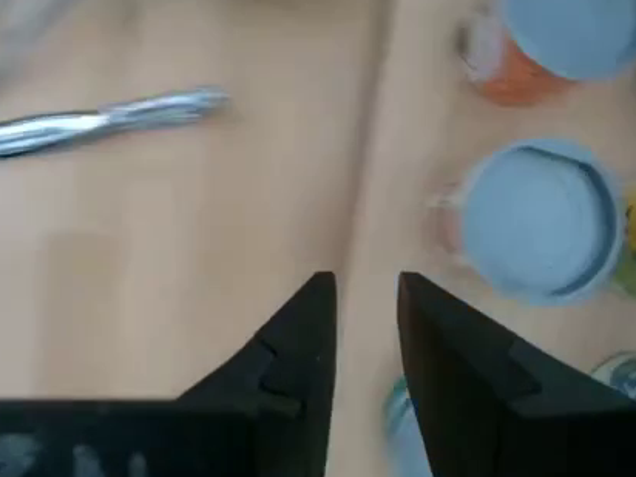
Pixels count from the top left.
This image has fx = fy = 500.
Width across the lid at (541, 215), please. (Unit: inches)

It measures about 2.4 in.

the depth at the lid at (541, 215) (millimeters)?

Somewhere near 192 mm.

